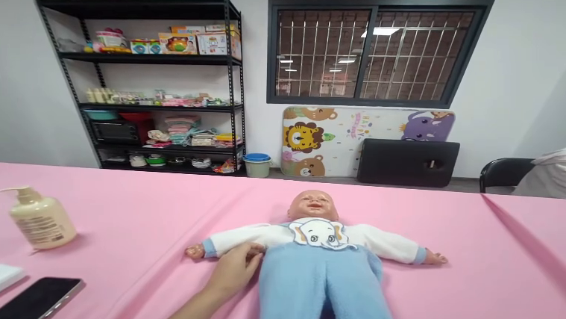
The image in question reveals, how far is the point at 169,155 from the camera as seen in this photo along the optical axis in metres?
2.478

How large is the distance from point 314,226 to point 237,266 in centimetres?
16.8

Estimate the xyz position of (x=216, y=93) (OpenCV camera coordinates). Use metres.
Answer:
(-0.607, -0.778, 2.204)

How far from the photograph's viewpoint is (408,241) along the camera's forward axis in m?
0.465

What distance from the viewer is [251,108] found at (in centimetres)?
229.1

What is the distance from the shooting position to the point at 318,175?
8.166 feet

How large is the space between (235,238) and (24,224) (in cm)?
41.8

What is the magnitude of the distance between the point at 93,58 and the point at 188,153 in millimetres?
1346

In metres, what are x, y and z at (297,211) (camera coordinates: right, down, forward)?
(0.032, 0.152, 0.510)

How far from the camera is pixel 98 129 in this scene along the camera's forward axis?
95.44 inches

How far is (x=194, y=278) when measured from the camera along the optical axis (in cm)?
39.7

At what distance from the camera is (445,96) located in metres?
2.375

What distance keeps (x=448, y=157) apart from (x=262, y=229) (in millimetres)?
2709

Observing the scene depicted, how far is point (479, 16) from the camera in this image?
188.1 cm

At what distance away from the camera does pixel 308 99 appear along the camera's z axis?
2.251m

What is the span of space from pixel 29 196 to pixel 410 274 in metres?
0.762

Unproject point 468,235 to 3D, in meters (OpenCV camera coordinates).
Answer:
(0.445, 0.243, 0.564)

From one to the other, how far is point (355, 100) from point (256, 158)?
1.183 m
